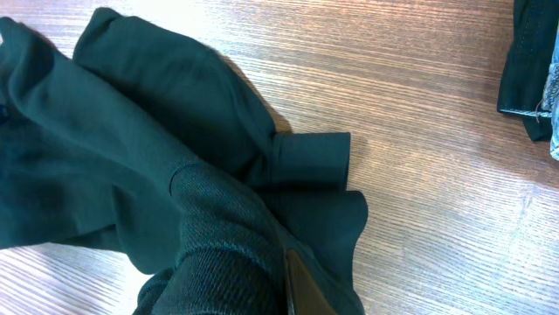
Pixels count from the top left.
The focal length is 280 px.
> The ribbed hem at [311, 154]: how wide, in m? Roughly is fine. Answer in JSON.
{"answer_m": 0.07}
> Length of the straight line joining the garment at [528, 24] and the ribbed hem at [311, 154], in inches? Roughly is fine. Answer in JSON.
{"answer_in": 7}
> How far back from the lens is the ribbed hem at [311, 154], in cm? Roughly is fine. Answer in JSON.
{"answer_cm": 25}
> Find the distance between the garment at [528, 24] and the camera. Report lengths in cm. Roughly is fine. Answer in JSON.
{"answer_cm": 20}
